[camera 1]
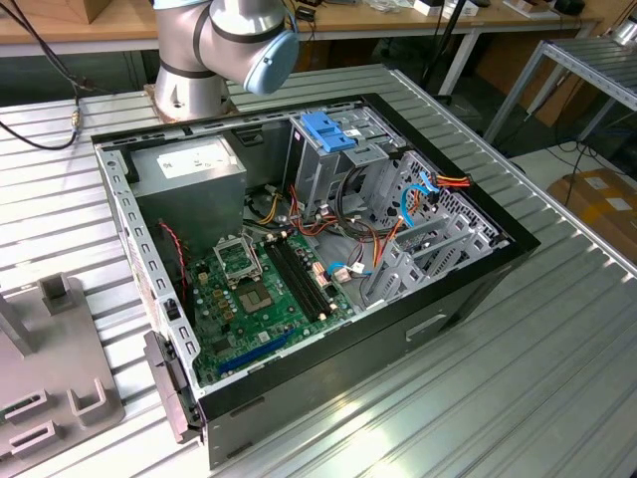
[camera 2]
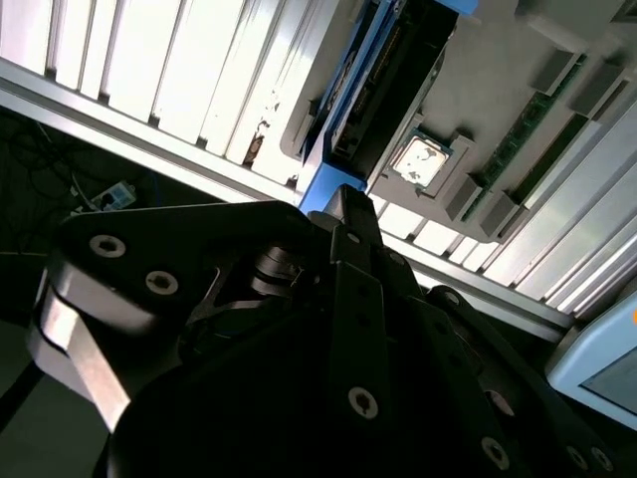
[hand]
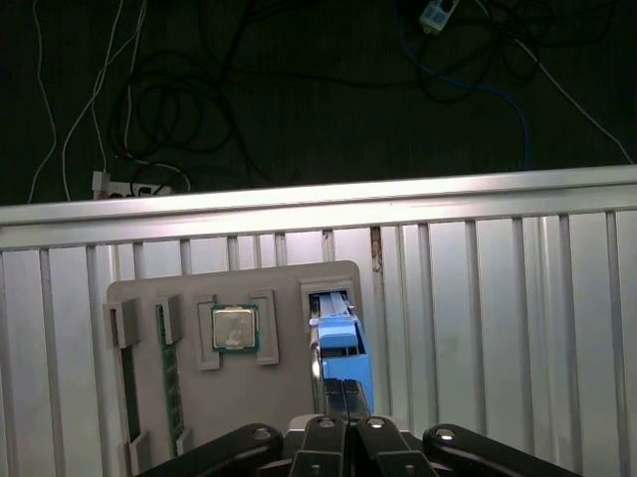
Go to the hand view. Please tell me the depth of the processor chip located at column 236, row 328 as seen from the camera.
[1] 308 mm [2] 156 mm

[1]

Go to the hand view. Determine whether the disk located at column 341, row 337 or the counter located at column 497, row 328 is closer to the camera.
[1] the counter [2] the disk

[2]

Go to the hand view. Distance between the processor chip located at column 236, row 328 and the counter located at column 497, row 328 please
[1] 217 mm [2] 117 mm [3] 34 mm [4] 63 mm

[1]

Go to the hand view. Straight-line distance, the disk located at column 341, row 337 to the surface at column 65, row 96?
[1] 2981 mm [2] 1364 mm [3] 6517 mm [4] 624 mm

[2]

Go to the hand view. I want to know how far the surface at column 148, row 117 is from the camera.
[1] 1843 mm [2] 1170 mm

[2]

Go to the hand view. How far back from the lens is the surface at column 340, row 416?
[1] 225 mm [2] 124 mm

[2]

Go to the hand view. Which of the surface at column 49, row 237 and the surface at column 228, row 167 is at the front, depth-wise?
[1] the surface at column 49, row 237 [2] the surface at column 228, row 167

[1]

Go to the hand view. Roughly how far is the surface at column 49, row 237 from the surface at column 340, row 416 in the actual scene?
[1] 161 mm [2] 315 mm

[2]

